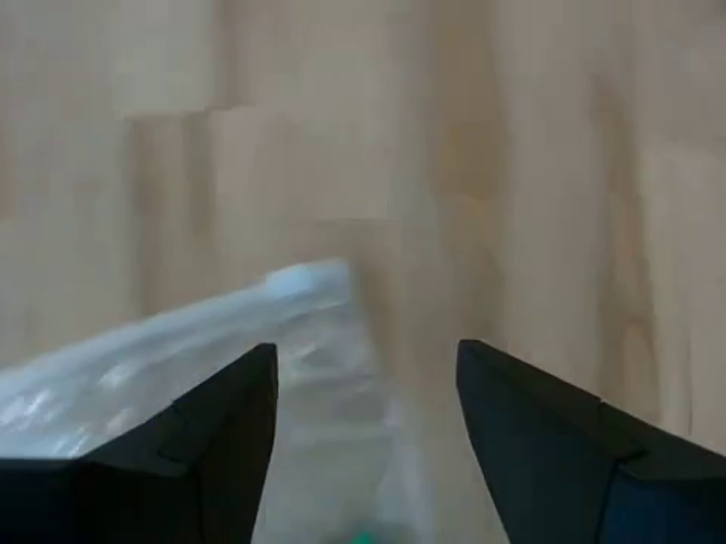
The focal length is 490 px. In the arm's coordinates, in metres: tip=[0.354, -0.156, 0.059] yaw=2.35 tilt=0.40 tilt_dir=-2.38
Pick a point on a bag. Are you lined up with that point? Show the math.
Bag: at (179, 377)
Going straight down, the gripper lands at: (345, 337)
Gap right in the image ≈ -0.061 m
Gap up in the image ≈ -0.015 m
Image right, in the arm's axes = (cos(yaw), sin(yaw)) = (cos(2.35), sin(2.35)) = (-0.703, 0.711)
Image up, in the arm's axes = (-sin(yaw), cos(yaw)) = (-0.711, -0.703)
Move = gap right × image right + gap up × image up = -0.061 × (-0.703, 0.711) + (-0.015) × (-0.711, -0.703) = (0.054, -0.033) m
Goal = tip + move = (0.354, -0.156) + (0.054, -0.033) = (0.408, -0.189) m
Length of the move = √(0.054² + (-0.033)²) = 0.063 m
Lined up (within 0.02 m)? 0.063 ≥ 0.02, so no
